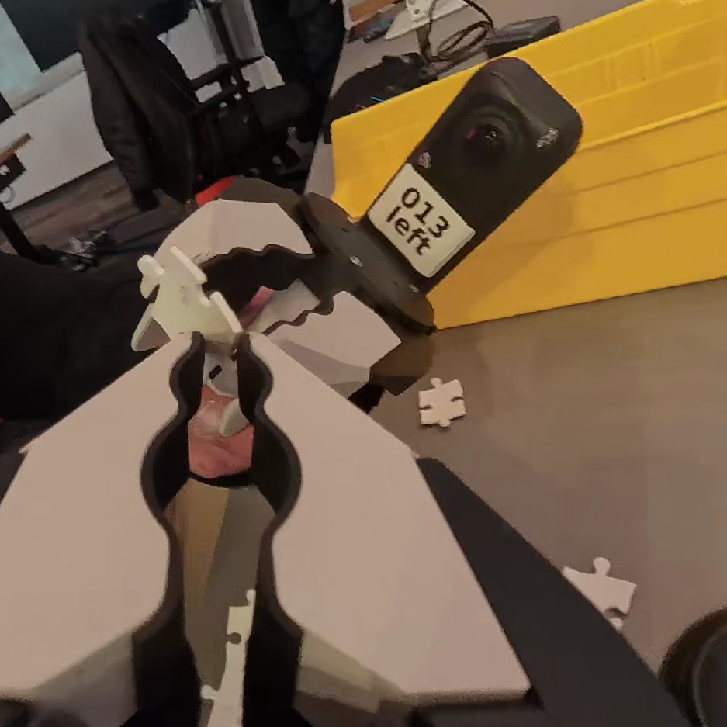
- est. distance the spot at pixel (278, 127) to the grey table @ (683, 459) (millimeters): 2106
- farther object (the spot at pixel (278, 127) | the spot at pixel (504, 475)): spot at pixel (278, 127)
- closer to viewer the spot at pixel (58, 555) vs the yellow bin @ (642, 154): spot at pixel (58, 555)
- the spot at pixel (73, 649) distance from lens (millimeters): 60
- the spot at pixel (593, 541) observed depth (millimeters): 289
